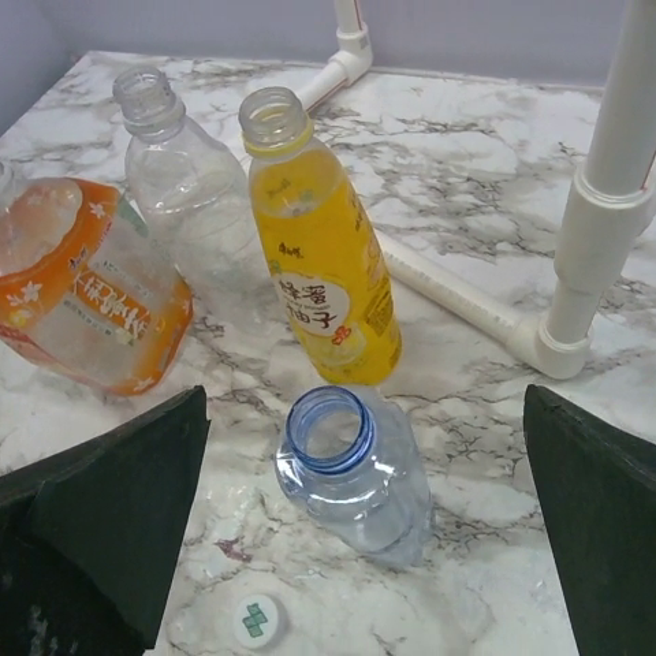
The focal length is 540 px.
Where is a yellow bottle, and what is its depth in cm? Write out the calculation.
Pixel: (323, 253)
Endpoints: (265, 255), (368, 219)
Span in the image = √((368 - 265)² + (255 - 219)²) = 109 px
True span ≈ 5.9 cm
Depth = focal length × true span / span in the image = 540 × 5.9 / 109 = 29.2 cm
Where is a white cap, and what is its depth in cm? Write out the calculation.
Pixel: (260, 621)
Endpoints: (234, 622), (283, 622)
Span in the image = 283 - 234 = 49 px
True span ≈ 2.9 cm
Depth = focal length × true span / span in the image = 540 × 2.9 / 49 = 32.0 cm
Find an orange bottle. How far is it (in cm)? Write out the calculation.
Pixel: (66, 280)
Endpoints: (28, 359), (90, 182)
Span in the image = √((90 - 28)² + (359 - 182)²) = 188 px
True span ≈ 12.0 cm
Depth = focal length × true span / span in the image = 540 × 12.0 / 188 = 34.5 cm
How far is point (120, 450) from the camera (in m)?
0.10
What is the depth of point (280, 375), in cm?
40.7
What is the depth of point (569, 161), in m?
0.48
